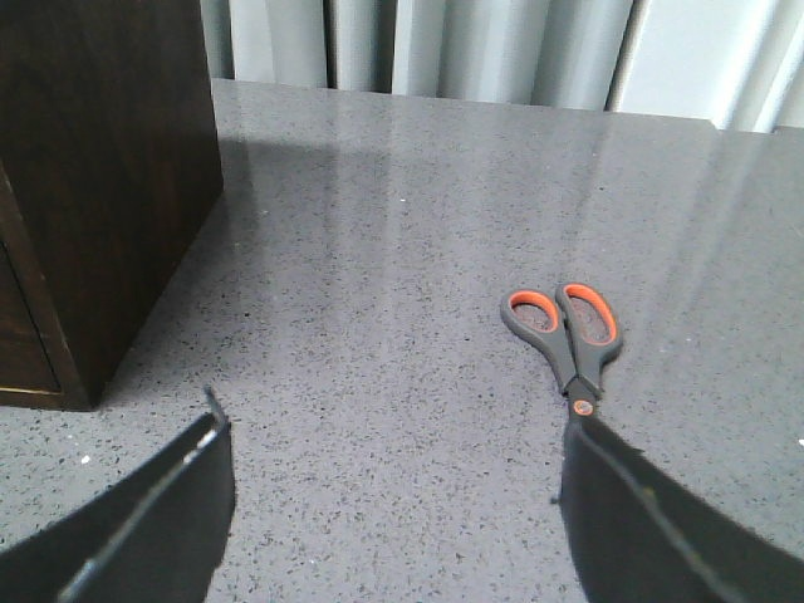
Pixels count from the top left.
Query: How distant is the scissors @ (575, 354) from the gripper fingertips?
1: 138.1 cm
2: 29.4 cm
3: 63.7 cm
Result: 2
